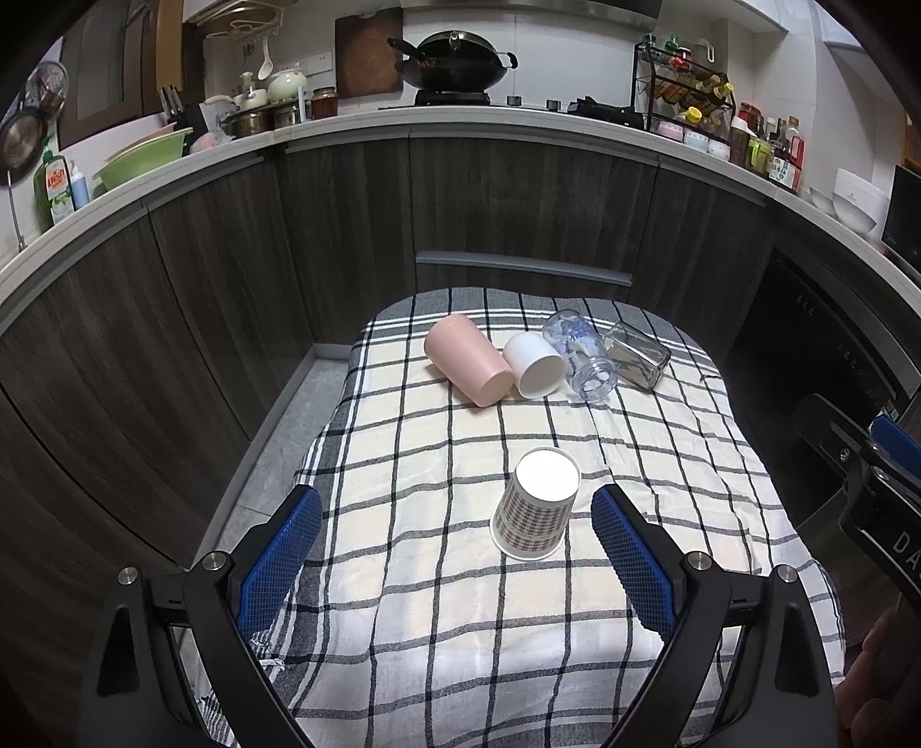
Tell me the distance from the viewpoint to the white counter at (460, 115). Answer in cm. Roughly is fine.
60 centimetres
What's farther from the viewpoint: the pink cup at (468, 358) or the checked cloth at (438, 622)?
The pink cup
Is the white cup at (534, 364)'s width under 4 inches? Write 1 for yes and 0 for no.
1
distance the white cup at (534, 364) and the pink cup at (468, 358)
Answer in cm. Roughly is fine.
8 centimetres
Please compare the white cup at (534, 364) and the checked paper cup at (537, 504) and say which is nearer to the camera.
The checked paper cup
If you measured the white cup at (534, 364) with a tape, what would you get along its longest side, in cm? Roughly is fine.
8 centimetres
